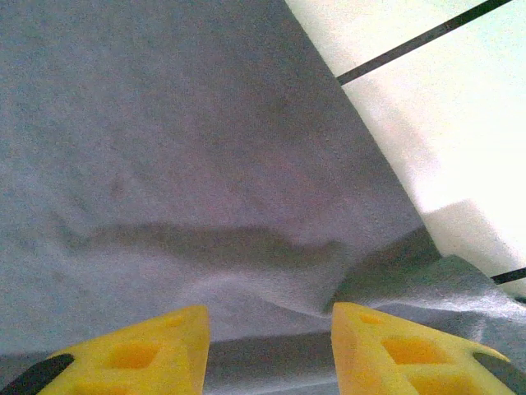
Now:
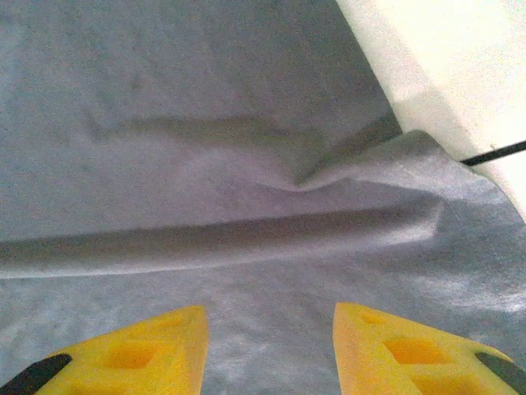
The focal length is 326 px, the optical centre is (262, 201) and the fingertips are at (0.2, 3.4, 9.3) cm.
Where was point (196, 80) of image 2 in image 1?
[191, 183]
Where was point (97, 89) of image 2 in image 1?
[66, 189]
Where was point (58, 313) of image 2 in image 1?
out of view
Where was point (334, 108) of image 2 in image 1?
[357, 218]
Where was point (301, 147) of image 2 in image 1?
[322, 265]
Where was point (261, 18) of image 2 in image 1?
[267, 122]
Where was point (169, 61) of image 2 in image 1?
[157, 162]
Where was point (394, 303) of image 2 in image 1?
out of view
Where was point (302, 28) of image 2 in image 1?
[316, 134]
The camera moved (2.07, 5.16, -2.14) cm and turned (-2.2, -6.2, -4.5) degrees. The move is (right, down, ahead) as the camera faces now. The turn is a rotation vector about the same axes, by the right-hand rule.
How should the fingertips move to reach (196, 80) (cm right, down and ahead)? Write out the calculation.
In image 1: (191, 183)
Lens distortion: small
With the camera's turn undone = (191, 183) rotated by (2.2, 6.2, 4.5) degrees = (229, 167)
Shift in y = 167 − 80 = 87 px
Pixels from centre = 167 − 201 = -34 px
Depth = (focal length × move down − pixels from centre × move ahead) ÷ shift = (326 × 5.16 − (-34) × (-2.14)) ÷ 87 = (1682.16 − 72.76) ÷ 87 = 1609.4 ÷ 87 = 18.5 cm
Right of the camera = (x − centre x) × depth ÷ focal length = (196 − 262) × 18.5 ÷ 326 = -3.7 cm
Down from the camera = (y − centre y) × depth ÷ focal length = (80 − 201) × 18.5 ÷ 326 = -6.9 cm
From the fingertips = (right, down, depth) − fingertips = (-3.7, -6.9, 18.5) − (0.2, 3.4, 9.3) = (-3.9, -10.3, 9.2) cm
If I closed now, would that point be between the fingertips? no
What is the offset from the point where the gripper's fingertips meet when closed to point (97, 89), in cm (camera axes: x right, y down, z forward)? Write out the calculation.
In image 1: (66, 189)
Lens distortion: small
With the camera's turn undone = (66, 189) rotated by (2.2, 6.2, 4.5) degrees = (113, 164)
Shift in y = 164 − 89 = 75 px
Pixels from centre = 164 − 201 = -37 px
Depth = (focal length × move down − pixels from centre × move ahead) ÷ shift = (326 × 5.16 − (-37) × (-2.14)) ÷ 75 = (1682.16 − 79.18) ÷ 75 = 1602.98 ÷ 75 = 21.4 cm
Right of the camera = (x − centre x) × depth ÷ focal length = (97 − 262) × 21.4 ÷ 326 = -10.8 cm
Down from the camera = (y − centre y) × depth ÷ focal length = (89 − 201) × 21.4 ÷ 326 = -7.4 cm
From the fingertips = (right, down, depth) − fingertips = (-10.8, -7.4, 21.4) − (0.2, 3.4, 9.3) = (-11.0, -10.8, 12.1) cm
If I closed now, would that point be between the fingertips? no
